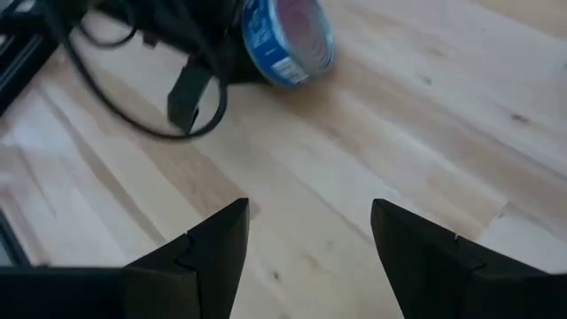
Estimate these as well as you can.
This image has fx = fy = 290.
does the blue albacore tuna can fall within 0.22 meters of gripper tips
Yes
